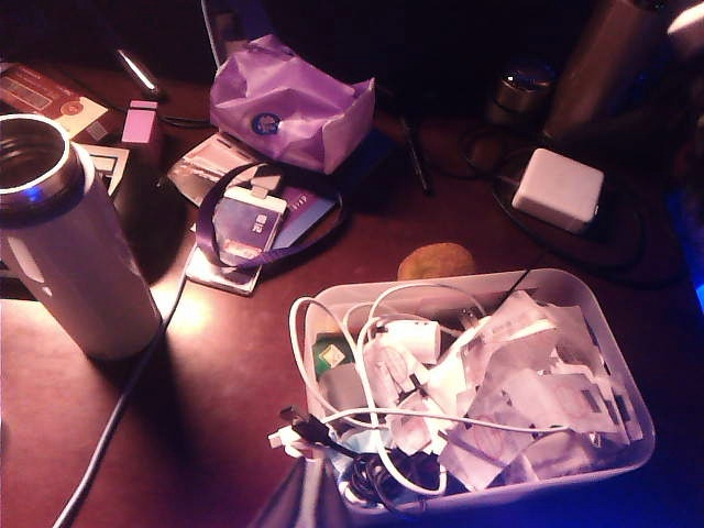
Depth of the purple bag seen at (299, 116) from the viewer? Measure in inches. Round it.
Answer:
18 inches
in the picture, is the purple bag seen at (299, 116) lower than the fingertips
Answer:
No
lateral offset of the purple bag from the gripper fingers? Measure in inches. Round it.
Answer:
Left: 2 inches
